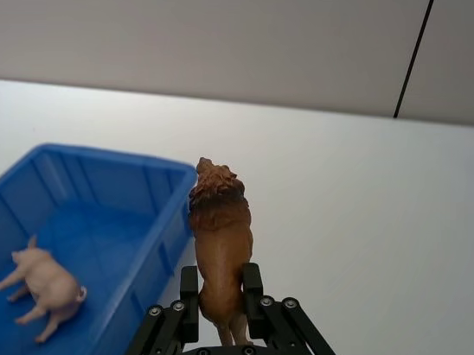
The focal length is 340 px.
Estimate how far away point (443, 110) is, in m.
0.428
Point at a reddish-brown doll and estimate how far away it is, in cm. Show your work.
Pixel: (219, 231)
Opposite edges: (196, 253), (252, 248)
Span in pixels = sqrt((252 - 196)^2 + (253 - 248)^2) = 56 px
Actual span: about 2.9 cm
Distance from the camera = focal length * actual span / span in pixels = 340 * 2.9 / 56 = 17.6 cm
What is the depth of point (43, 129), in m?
0.506
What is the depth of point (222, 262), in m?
0.166
